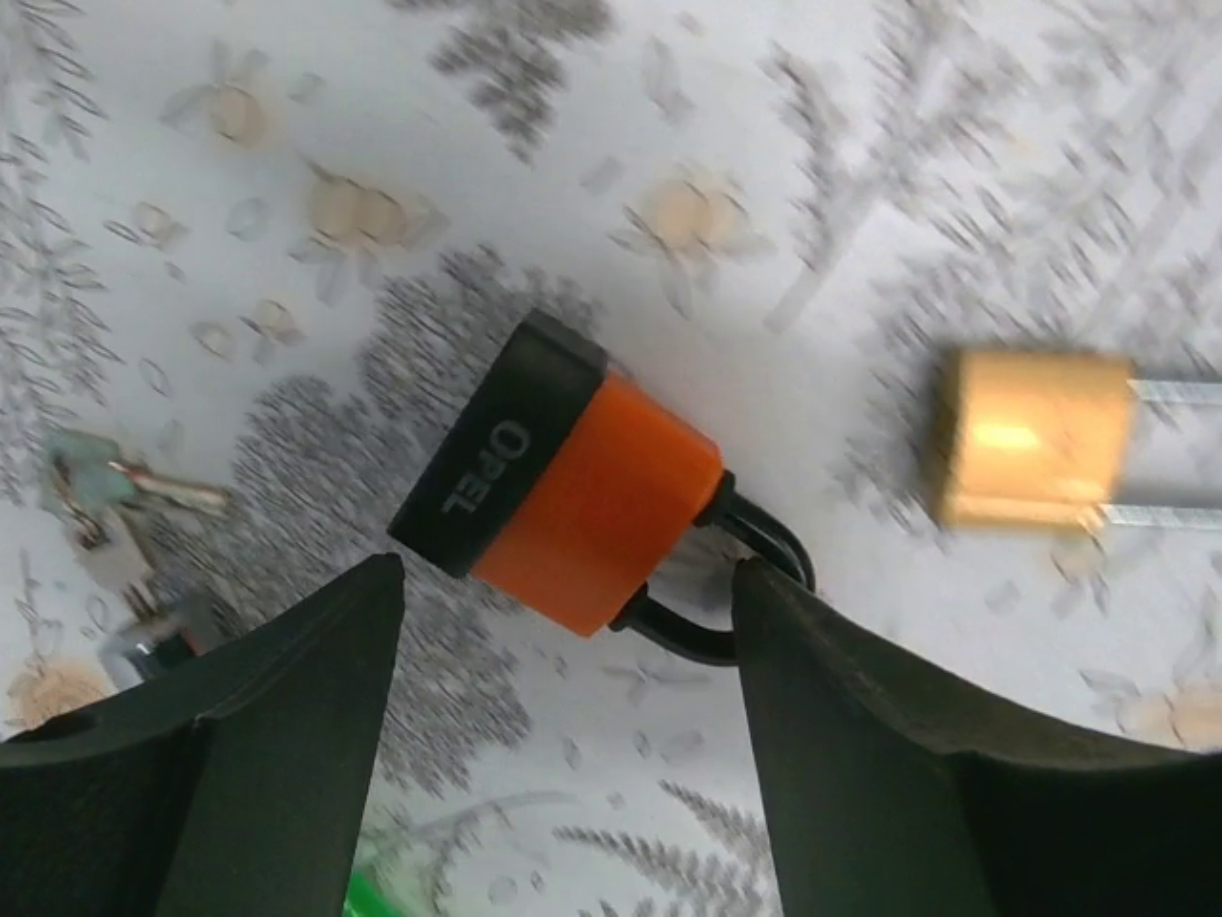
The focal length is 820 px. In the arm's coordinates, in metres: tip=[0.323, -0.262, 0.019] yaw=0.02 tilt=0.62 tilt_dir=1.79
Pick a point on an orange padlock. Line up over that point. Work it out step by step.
Orange padlock: pixel (579, 501)
Where the gripper would land: (568, 570)
Gap right in the picture ≈ 0.003 m
Gap up in the picture ≈ 0.017 m
Picture right, in the arm's axes = (cos(yaw), sin(yaw)) = (cos(0.02), sin(0.02)) = (1.000, 0.020)
Picture up, in the arm's axes = (-sin(yaw), cos(yaw)) = (-0.020, 1.000)
Move = gap right × picture right + gap up × picture up = 0.003 × (1.000, 0.020) + 0.017 × (-0.020, 1.000) = (0.003, 0.017) m
Goal = tip + move = (0.323, -0.262) + (0.003, 0.017) = (0.326, -0.245) m
Distance to move = √(0.003² + 0.017²) = 0.017 m
Lined up before moving (within 0.02 m)? 0.017 < 0.02, so yes
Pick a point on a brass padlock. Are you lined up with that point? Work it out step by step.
Brass padlock: pixel (1037, 436)
Where the gripper would land: (568, 570)
Gap right in the picture ≈ 0.075 m
Gap up in the picture ≈ 0.029 m
Picture right, in the arm's axes = (cos(yaw), sin(yaw)) = (cos(0.02), sin(0.02)) = (1.000, 0.020)
Picture up, in the arm's axes = (-sin(yaw), cos(yaw)) = (-0.020, 1.000)
Move = gap right × picture right + gap up × picture up = 0.075 × (1.000, 0.020) + 0.029 × (-0.020, 1.000) = (0.074, 0.031) m
Goal = tip + move = (0.323, -0.262) + (0.074, 0.031) = (0.397, -0.231) m
Distance to move = √(0.074² + 0.031²) = 0.080 m
Lined up (within 0.02 m)? 0.080 ≥ 0.02, so no
